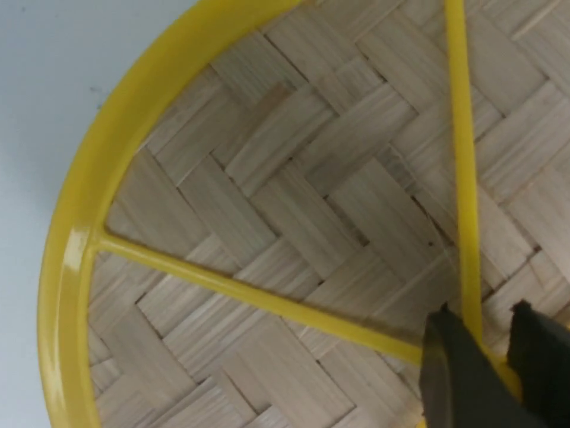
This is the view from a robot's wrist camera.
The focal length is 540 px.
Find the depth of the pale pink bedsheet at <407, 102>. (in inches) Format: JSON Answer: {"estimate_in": null}
In this picture, how far from the camera is the spot at pixel <408, 293> (inches)? Format: JSON Answer: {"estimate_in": 5.1}
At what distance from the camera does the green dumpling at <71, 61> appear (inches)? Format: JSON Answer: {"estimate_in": null}
Give a pixel on the lid, and its distance along the optical axis in inches. Format: JSON Answer: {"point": [298, 203], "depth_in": 5.2}
